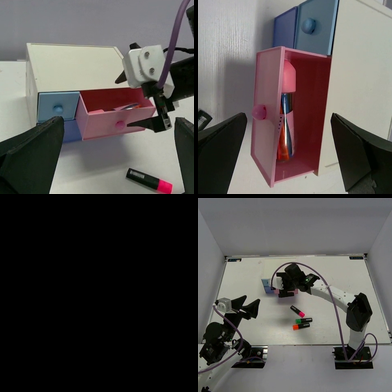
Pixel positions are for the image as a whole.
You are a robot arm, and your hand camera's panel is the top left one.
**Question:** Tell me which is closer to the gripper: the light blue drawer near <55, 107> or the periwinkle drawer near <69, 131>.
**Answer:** the light blue drawer

